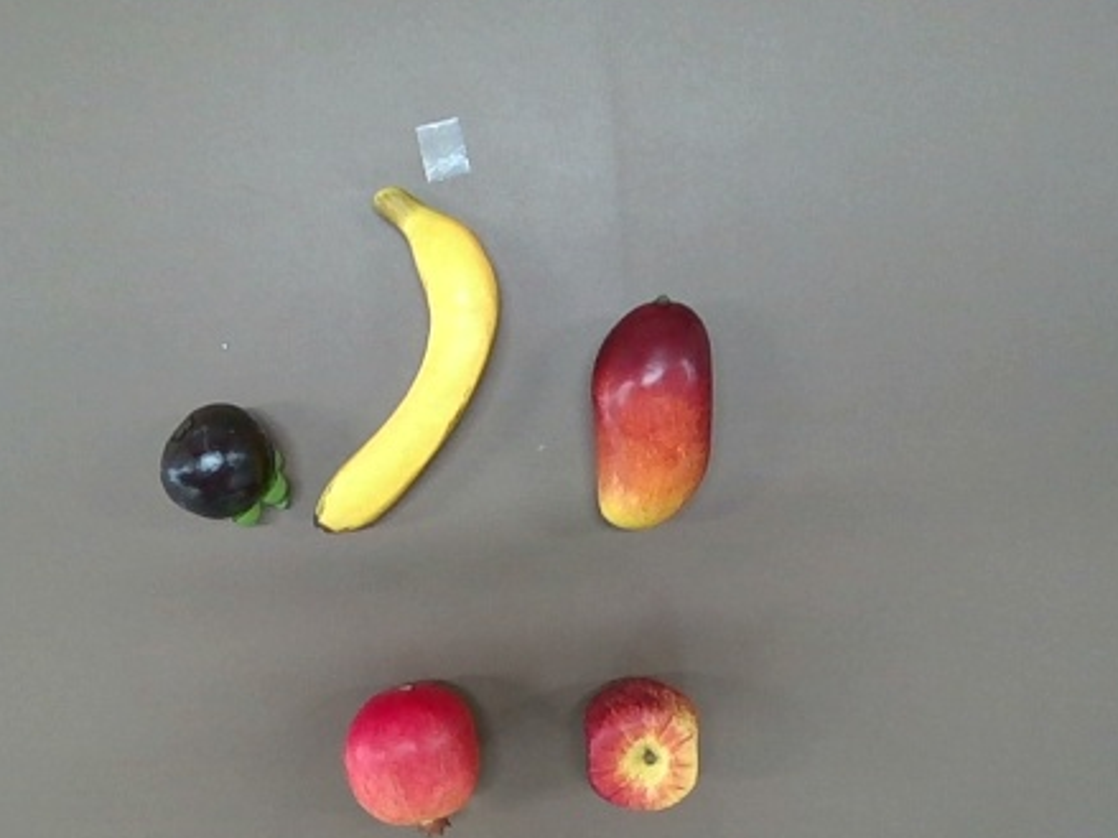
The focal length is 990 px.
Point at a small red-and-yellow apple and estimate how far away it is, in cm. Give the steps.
Location: (640, 719)
Edge pixels: (640, 678), (640, 808)
Span in the image = 808 − 678 = 130 px
True span ≈ 7.0 cm
Depth = focal length × true span / span in the image = 990 × 7.0 / 130 = 53.3 cm
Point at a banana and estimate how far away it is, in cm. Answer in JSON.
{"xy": [367, 485], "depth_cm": 53.8}
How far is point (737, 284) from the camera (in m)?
0.54
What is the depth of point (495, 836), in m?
0.61
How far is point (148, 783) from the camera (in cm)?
61.1
